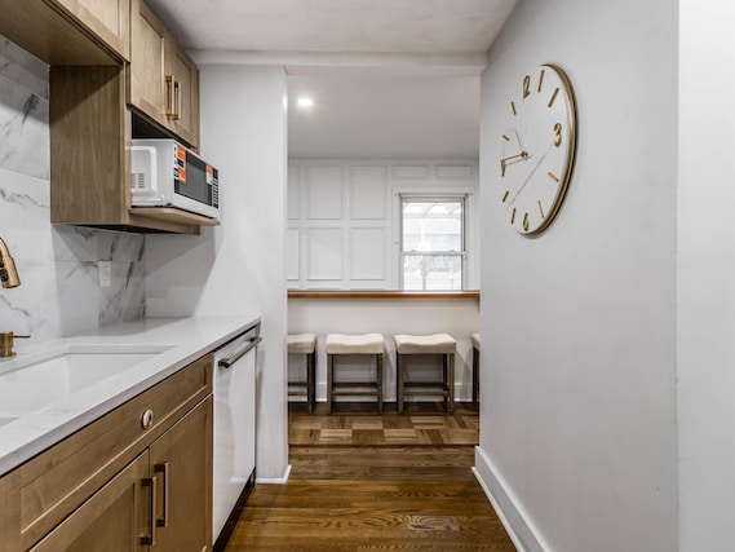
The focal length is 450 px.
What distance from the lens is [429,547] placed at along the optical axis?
1.86m

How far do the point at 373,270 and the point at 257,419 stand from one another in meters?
2.88

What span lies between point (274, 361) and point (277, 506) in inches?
27.7

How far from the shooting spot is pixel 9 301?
4.91ft

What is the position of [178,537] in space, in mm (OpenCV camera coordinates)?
(-559, 774, 1352)

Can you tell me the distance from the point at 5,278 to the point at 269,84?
169 centimetres

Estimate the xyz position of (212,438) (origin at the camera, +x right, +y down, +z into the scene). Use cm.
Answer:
(-56, 59, 164)

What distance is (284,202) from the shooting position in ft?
8.12

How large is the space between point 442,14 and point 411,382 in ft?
8.61

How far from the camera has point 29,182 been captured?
63.3 inches

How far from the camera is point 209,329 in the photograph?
77.4 inches

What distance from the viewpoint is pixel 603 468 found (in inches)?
48.6

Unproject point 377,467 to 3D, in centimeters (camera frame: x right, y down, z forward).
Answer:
(6, 109, 258)

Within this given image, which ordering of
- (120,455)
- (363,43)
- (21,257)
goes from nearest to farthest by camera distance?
(120,455), (21,257), (363,43)

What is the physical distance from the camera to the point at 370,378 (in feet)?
12.2

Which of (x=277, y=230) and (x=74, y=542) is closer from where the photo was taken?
(x=74, y=542)

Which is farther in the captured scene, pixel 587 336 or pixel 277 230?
pixel 277 230

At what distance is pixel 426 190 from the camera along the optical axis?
200 inches

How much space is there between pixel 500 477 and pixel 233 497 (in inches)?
48.2

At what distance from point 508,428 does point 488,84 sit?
1711mm

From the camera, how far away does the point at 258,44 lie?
2311 mm

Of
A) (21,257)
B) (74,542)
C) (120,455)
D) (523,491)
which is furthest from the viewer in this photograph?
(523,491)

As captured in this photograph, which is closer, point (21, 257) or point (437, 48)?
point (21, 257)
